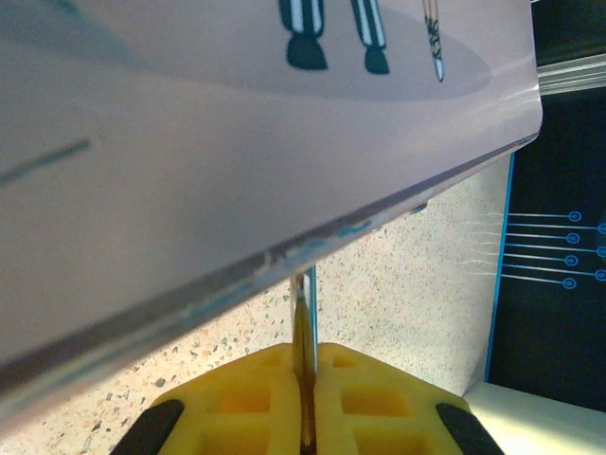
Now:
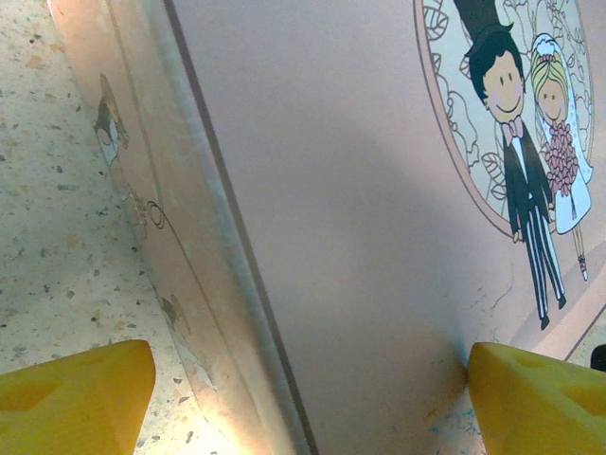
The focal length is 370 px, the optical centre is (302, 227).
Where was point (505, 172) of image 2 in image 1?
out of view
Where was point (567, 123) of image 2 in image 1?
out of view
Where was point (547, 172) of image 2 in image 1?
out of view
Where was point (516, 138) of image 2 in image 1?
out of view
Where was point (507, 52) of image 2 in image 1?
out of view
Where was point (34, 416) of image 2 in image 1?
on the gripper
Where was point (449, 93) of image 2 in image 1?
out of view
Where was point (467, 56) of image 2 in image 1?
out of view
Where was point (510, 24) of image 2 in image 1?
out of view
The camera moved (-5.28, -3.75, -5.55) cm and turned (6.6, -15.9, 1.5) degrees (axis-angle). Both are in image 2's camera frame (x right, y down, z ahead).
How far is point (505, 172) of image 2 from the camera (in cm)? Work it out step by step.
In image 1: out of view, so can't triangulate
Estimated depth ≈ 10.9 cm
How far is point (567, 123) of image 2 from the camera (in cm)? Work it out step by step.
In image 1: out of view, so can't triangulate
Estimated depth ≈ 13.5 cm
